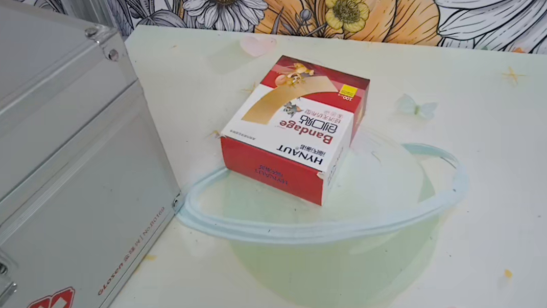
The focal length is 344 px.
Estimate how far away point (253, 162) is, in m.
0.310
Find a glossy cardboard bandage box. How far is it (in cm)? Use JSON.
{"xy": [295, 129], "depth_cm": 31.2}
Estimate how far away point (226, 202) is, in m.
0.317
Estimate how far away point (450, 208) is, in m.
0.314
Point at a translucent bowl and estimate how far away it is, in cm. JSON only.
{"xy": [454, 182], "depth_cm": 33.2}
